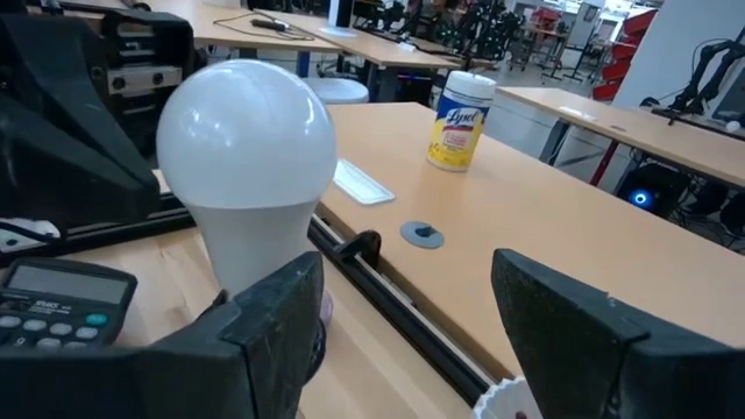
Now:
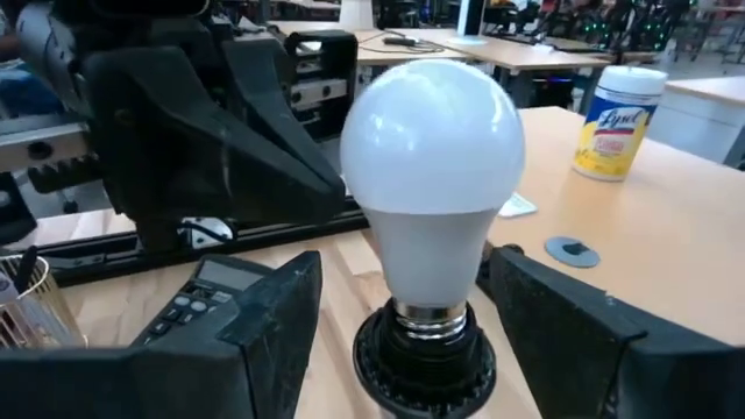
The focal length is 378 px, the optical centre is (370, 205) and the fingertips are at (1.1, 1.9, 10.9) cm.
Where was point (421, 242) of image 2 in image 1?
[243, 235]
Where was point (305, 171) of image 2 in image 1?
[111, 167]
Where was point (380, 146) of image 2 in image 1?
[197, 141]
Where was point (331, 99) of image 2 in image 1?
[164, 87]
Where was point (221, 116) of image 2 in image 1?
[5, 104]
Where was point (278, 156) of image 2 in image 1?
[78, 151]
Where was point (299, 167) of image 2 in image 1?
[104, 162]
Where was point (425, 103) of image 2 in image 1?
[243, 101]
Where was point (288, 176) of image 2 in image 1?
[89, 172]
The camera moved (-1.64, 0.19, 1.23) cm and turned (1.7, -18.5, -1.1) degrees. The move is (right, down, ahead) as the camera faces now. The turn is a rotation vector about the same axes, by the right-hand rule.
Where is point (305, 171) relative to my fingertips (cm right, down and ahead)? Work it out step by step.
Match in image 1: (111, 167)
Lens distortion: small
With the camera's turn undone = (111, 167) rotated by (-1.7, 18.5, 1.1) degrees = (263, 180)
Shift in x = 263 - 305 = -42 px
Pixels from centre = 263 - 370 = -107 px
Depth = (focal length · move right - pixels from centre · move ahead) / shift = (378 · (-1.64) - (-107) · 1.23) / (-42) = (-619.92 - (-131.61)) / (-42) = -488.31 / (-42) = 11.6 cm
Right of the camera = (x - centre x) · depth / focal length = (305 - 370) · 11.6 / 378 = -2.0 cm
Down from the camera = (y - centre y) · depth / focal length = (171 - 205) · 11.6 / 378 = -1.0 cm
From the fingertips = (right, down, depth) - fingertips = (-2.0, -1.0, 11.6) - (1.1, 1.9, 10.9) = (-3.1, -2.9, 0.7) cm
Is that point where the fingertips would close? no
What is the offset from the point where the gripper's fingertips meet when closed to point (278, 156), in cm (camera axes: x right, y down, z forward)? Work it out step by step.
Match in image 1: (78, 151)
Lens distortion: small, but the shift is too small to rely on once the turn is undone
Depth by eye ≈ 11.4 cm
Right of the camera = (x - centre x) · depth / focal length = (278 - 370) · 11.4 / 378 = -2.8 cm
Down from the camera = (y - centre y) · depth / focal length = (156 - 205) · 11.4 / 378 = -1.5 cm
From the fingertips = (right, down, depth) - fingertips = (-2.8, -1.5, 11.4) - (1.1, 1.9, 10.9) = (-3.9, -3.4, 0.5) cm
Is that point where the fingertips would close? no
